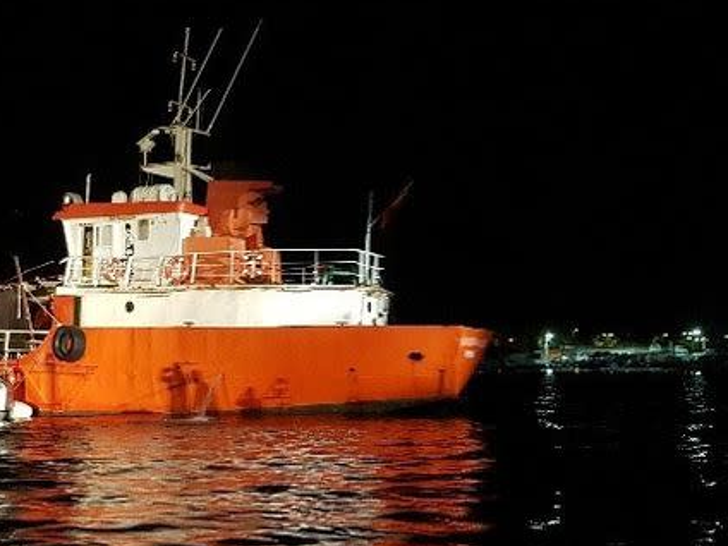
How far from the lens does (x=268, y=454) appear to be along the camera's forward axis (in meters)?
15.1

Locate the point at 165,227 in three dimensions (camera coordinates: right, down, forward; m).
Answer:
(-4.85, -1.13, 24.59)

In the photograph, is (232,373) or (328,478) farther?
(232,373)

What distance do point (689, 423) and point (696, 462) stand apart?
915cm

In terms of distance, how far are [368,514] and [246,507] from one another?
125cm

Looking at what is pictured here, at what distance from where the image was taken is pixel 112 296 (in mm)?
23745

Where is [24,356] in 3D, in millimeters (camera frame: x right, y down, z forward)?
(-7918, 1926, 22903)

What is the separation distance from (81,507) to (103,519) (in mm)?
796

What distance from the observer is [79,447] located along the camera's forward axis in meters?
15.7

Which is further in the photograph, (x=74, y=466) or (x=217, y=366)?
(x=217, y=366)

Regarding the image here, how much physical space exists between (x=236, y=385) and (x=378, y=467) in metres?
8.81

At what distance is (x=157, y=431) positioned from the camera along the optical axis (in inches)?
728

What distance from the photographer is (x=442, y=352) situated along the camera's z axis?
23547mm

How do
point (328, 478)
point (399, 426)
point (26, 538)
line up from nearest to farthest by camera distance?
point (26, 538)
point (328, 478)
point (399, 426)

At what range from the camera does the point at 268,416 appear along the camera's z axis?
72.8 ft

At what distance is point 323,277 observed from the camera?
24.2 metres

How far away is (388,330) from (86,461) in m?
9.98

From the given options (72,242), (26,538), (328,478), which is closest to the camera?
(26,538)

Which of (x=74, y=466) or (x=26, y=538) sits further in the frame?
(x=74, y=466)

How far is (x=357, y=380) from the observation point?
74.2 feet

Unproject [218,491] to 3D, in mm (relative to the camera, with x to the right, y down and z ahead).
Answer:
(-1614, 2455, 11131)

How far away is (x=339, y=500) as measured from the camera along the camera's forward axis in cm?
1082

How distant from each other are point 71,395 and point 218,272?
448 cm
